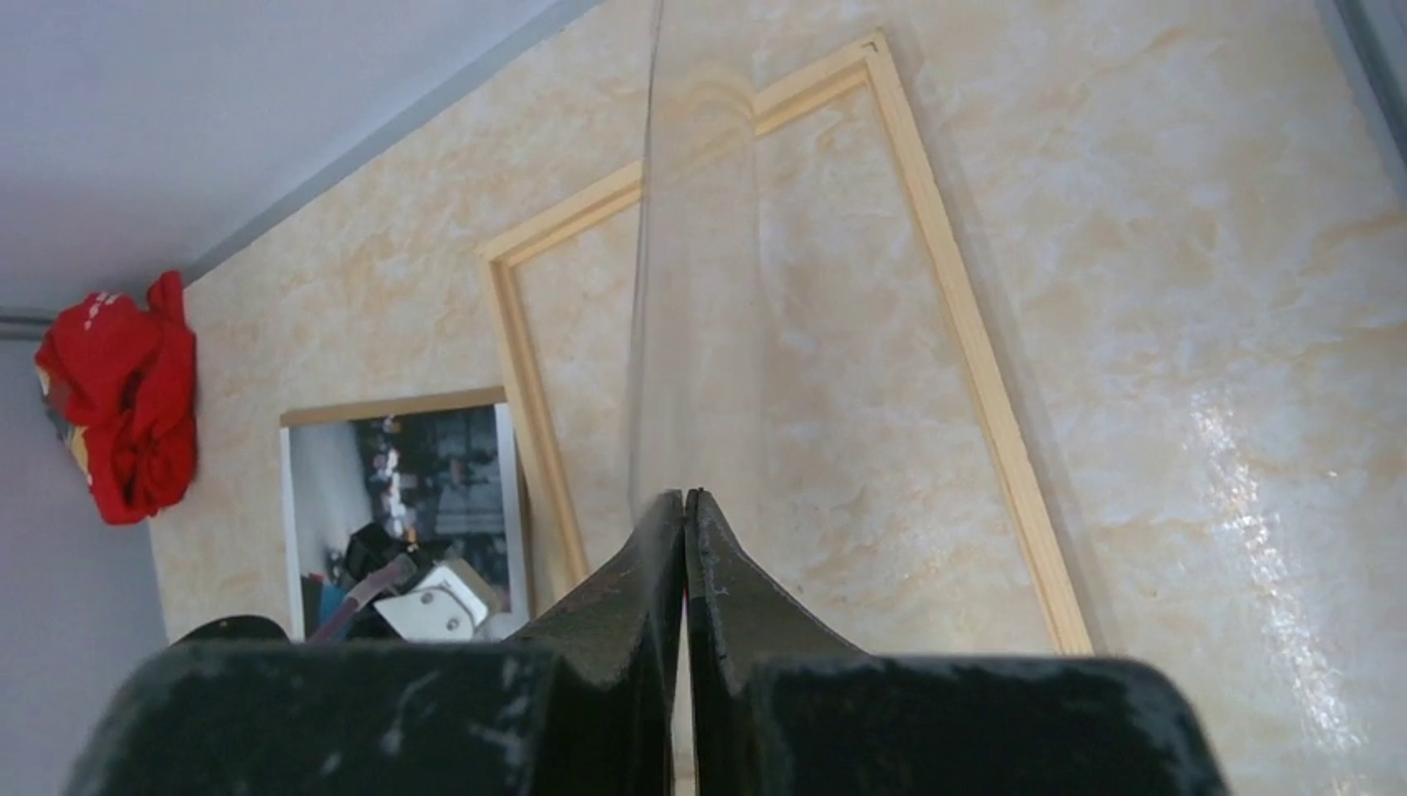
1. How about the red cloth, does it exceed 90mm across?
yes
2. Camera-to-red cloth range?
738mm
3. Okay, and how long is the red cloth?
241mm
